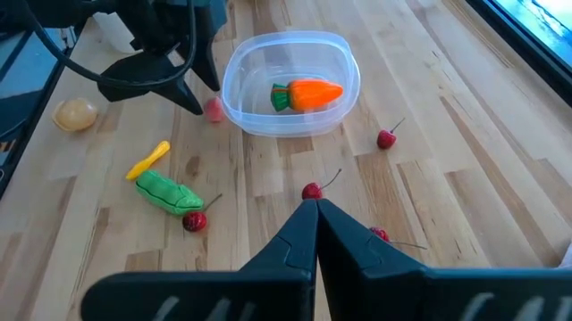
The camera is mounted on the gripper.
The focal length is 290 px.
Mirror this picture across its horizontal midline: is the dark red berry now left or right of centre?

left

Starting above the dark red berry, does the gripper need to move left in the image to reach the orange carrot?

no

